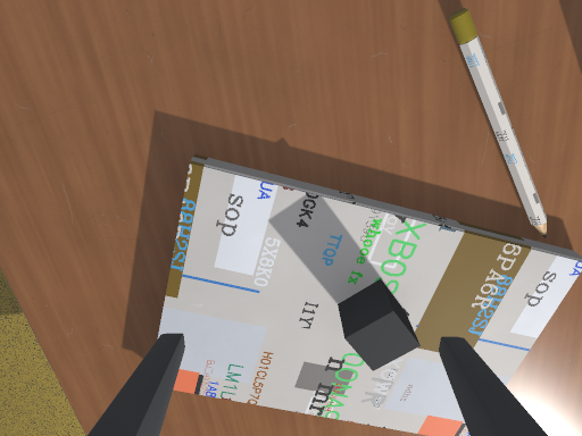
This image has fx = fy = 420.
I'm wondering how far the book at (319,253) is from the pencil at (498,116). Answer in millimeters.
102 millimeters.
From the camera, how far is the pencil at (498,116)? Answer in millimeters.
185 millimeters.
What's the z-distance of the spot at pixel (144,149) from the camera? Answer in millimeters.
195 millimeters.
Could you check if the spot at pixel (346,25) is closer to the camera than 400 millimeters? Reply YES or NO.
YES.
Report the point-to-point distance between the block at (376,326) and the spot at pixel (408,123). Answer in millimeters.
95 millimeters.
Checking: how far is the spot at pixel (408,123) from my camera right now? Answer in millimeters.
193 millimeters.
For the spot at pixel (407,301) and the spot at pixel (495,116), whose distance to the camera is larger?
The spot at pixel (407,301).
